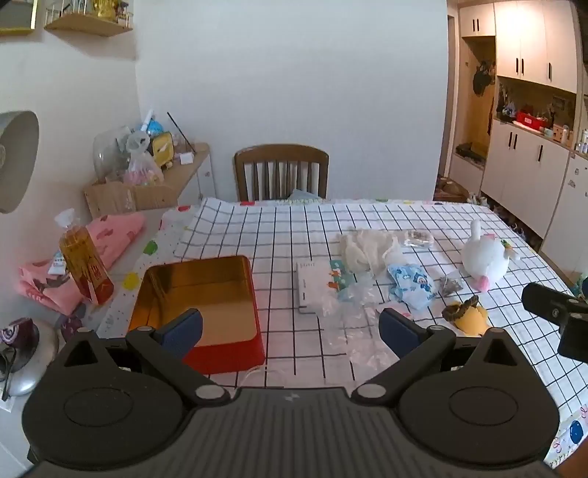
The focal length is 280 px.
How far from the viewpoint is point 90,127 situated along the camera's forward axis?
728 millimetres

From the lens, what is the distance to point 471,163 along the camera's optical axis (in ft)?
8.07

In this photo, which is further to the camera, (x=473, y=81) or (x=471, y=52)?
(x=473, y=81)

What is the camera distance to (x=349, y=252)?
1.676ft

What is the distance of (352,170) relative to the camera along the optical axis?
1413 millimetres

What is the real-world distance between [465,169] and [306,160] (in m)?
2.39

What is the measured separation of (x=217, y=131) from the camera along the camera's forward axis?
1245mm

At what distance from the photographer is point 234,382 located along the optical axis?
1.060ft

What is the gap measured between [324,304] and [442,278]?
0.25 m

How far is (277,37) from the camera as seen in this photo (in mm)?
1011

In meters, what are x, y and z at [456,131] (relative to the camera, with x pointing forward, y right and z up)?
(2.659, 1.981, 1.363)

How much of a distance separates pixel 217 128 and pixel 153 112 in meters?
0.34

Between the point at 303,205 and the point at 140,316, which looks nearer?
the point at 140,316

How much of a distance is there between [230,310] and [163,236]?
322 millimetres

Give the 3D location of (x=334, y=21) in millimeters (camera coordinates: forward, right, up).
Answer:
(975, 208, 1059)

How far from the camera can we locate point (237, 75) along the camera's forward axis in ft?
3.61

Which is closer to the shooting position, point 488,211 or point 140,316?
point 140,316

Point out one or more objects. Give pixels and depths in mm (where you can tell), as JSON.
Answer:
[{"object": "checked tablecloth", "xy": [279, 228], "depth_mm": 650}, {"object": "white box", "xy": [308, 287], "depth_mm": 447}, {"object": "red tin", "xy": [205, 313]}]
